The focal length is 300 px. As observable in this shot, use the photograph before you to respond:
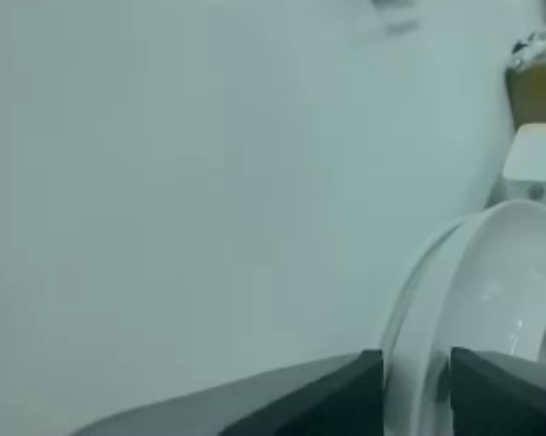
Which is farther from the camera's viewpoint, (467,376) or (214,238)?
(214,238)

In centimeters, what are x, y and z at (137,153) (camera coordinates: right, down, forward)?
(-13.8, -6.2, 32.4)

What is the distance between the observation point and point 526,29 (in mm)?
1256

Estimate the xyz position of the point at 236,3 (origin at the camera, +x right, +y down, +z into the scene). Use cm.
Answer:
(-6.6, -26.6, 36.3)

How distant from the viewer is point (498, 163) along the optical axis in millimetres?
920

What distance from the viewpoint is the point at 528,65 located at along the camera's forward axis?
0.87 m

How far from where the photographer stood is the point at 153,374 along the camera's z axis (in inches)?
13.12

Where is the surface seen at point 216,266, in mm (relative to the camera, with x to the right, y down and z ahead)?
(-66, 55, 374)

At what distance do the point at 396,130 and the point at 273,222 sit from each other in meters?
0.33

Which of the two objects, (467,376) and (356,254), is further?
(356,254)

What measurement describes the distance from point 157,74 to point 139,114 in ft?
0.15

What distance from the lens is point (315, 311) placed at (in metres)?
0.46

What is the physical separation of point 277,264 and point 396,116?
0.37m

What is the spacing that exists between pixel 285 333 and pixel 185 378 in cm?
14.0

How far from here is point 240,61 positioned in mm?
376

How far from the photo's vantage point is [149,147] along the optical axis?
12.98 inches

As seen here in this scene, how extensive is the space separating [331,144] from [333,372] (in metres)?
0.41

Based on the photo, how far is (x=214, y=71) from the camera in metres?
0.36

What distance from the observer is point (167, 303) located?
0.34m

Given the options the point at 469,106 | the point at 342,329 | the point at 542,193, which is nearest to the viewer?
the point at 342,329

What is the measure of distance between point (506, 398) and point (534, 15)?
277.4 cm

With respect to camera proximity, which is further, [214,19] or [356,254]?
[356,254]

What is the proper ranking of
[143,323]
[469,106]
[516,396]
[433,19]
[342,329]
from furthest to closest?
[469,106] → [433,19] → [342,329] → [143,323] → [516,396]
